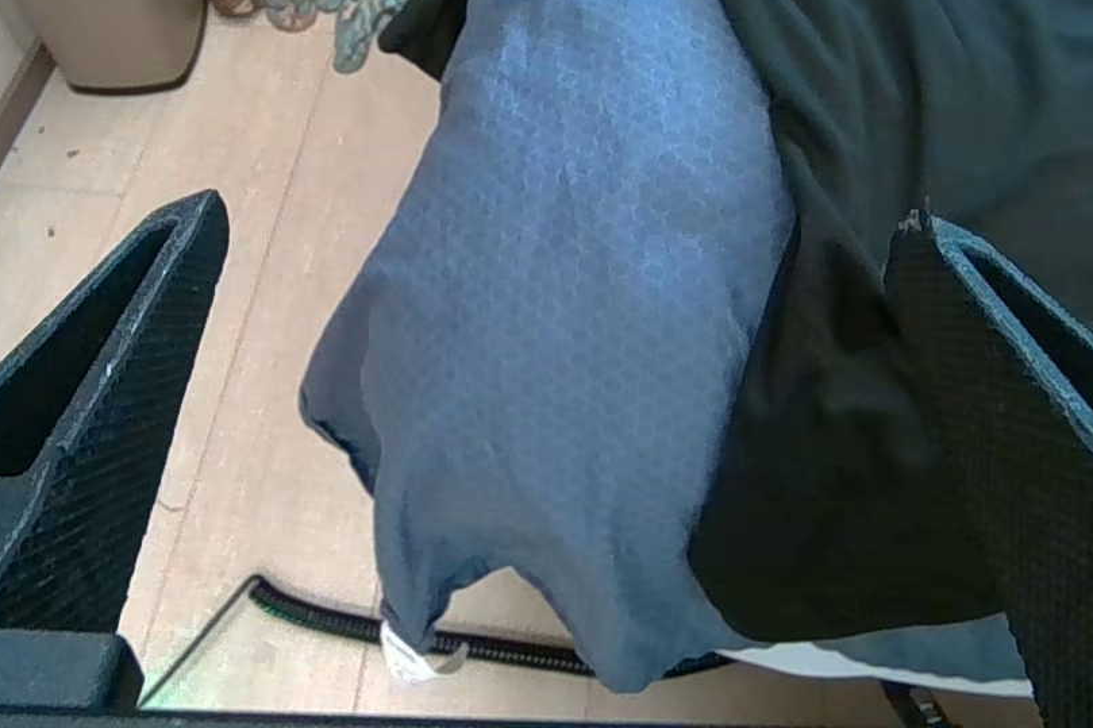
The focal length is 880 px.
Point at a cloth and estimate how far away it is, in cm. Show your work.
Pixel: (532, 347)
Edge pixels: (369, 257), (765, 299)
Span in pixels = sqrt((765 - 369)^2 + (299 - 257)^2) = 398 px
True span: about 16.2 cm
Distance = focal length * true span / span in pixels = 880 * 16.2 / 398 = 35.8 cm
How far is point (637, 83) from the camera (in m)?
0.351
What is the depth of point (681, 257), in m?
0.319
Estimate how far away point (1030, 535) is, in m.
0.085
